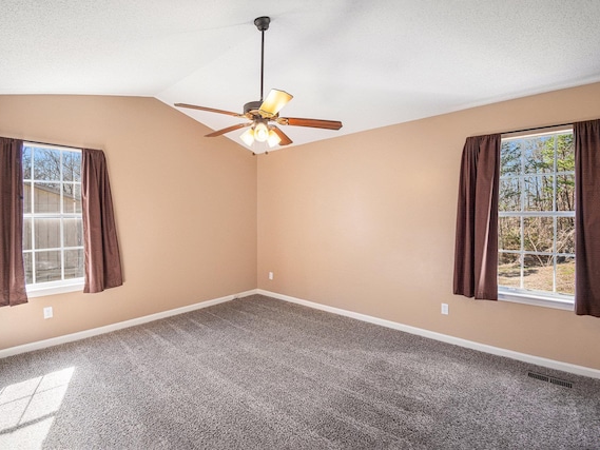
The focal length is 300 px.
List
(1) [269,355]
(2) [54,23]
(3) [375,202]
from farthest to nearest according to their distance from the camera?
(3) [375,202] > (1) [269,355] > (2) [54,23]

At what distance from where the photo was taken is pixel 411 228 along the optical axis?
3.62 m

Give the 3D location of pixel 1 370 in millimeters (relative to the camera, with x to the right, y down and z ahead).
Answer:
(-2731, 1333, 2805)

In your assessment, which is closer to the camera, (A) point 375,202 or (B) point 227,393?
(B) point 227,393

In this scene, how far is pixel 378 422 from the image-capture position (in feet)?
6.75

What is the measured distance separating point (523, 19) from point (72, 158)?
4.51 metres

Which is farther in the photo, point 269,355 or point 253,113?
point 269,355

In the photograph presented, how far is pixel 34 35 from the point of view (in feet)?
6.65

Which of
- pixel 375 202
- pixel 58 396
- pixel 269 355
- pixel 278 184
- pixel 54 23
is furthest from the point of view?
pixel 278 184

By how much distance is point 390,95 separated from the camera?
10.5 ft

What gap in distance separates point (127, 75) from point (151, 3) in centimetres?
139

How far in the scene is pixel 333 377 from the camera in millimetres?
2642

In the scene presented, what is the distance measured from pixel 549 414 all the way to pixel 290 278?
3.48 metres

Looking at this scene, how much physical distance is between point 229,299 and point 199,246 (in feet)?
3.43

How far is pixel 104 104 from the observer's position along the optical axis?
3660mm

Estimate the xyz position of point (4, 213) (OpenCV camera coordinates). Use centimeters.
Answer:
(-288, -11, 299)

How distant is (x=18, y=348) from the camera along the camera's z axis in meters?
3.14

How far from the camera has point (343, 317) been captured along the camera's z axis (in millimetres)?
4206

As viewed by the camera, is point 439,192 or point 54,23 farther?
point 439,192

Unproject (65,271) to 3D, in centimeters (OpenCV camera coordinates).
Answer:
(-274, 54, 358)

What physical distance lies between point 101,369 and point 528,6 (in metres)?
4.36

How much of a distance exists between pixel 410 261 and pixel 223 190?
306cm

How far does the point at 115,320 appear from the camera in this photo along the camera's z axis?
12.5ft
